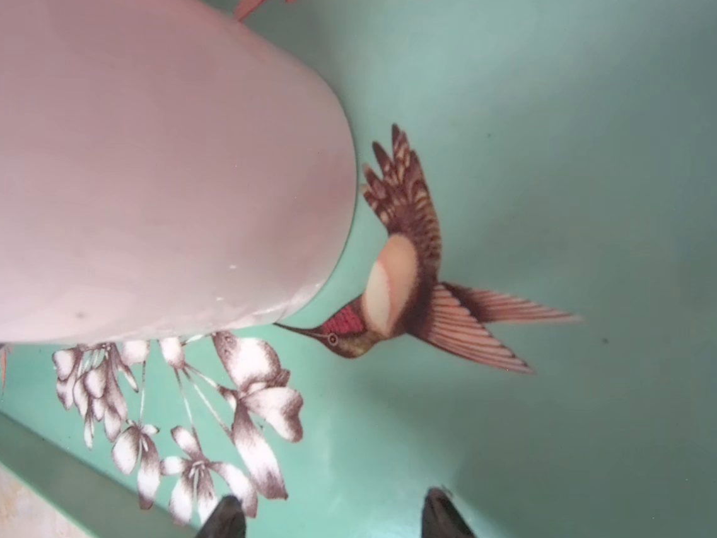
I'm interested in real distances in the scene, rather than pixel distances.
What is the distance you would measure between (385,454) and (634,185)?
84mm

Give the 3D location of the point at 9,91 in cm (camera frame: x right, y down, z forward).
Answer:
(-5.0, -2.3, 5.7)

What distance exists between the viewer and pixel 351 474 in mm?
122

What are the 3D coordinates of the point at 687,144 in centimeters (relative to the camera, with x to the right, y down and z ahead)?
(6.1, -2.2, 8.4)

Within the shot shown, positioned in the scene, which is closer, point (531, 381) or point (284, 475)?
point (531, 381)

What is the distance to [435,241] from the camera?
0.109 meters

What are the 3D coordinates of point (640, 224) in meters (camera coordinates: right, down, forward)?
(0.055, -0.008, 0.088)

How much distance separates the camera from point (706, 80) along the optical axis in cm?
8.3

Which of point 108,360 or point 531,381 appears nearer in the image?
point 531,381

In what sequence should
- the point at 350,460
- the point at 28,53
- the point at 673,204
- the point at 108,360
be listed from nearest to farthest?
the point at 28,53
the point at 673,204
the point at 350,460
the point at 108,360

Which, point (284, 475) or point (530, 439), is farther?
point (284, 475)

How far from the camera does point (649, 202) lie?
0.087 metres

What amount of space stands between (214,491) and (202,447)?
15 mm

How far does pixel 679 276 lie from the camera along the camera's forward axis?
0.085 metres

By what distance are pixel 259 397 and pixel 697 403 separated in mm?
114

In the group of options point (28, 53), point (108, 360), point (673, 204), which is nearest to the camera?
point (28, 53)

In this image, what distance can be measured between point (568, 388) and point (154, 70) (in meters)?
0.101

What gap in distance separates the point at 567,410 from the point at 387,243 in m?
0.056

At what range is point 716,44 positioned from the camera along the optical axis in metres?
0.082

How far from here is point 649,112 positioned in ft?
0.286

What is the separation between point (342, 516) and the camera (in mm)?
124

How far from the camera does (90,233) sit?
6.9cm

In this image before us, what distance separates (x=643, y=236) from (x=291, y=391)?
10.0 centimetres
